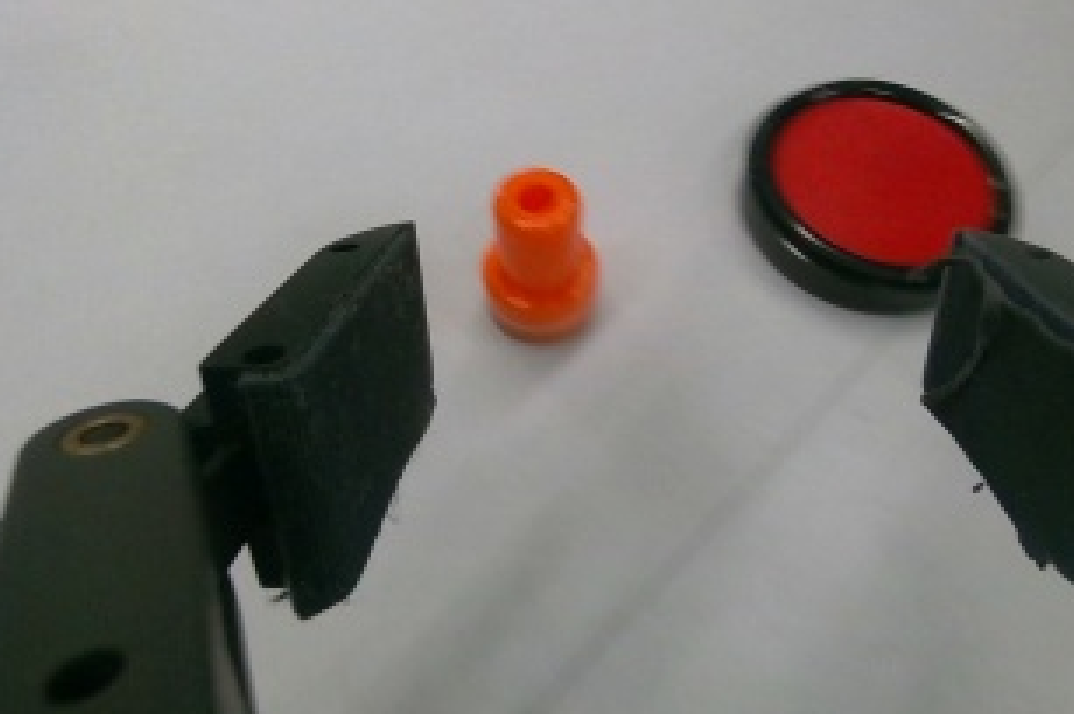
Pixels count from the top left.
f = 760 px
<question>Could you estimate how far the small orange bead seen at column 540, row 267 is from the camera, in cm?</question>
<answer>15.8 centimeters.</answer>
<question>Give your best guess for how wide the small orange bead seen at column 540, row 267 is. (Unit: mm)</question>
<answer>23 millimeters.</answer>
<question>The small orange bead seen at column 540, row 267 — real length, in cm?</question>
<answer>3.7 centimeters.</answer>
